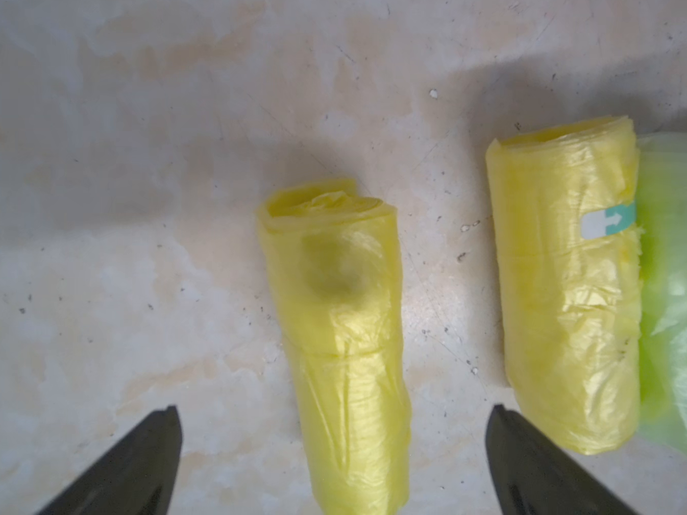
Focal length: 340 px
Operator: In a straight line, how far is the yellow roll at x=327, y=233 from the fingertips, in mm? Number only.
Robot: 55
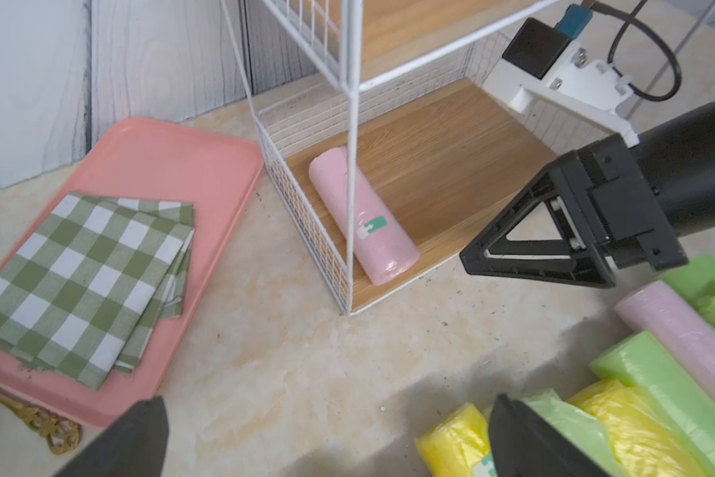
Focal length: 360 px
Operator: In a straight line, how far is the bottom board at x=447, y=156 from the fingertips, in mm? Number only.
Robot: 363
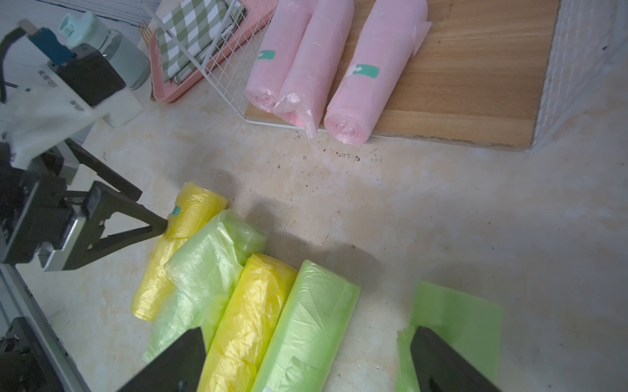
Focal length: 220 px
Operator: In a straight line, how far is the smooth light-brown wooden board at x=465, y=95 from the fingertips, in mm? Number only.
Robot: 217
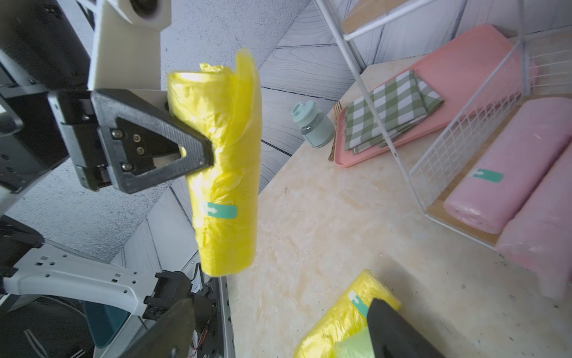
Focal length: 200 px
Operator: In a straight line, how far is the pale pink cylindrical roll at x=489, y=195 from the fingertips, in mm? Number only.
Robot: 221
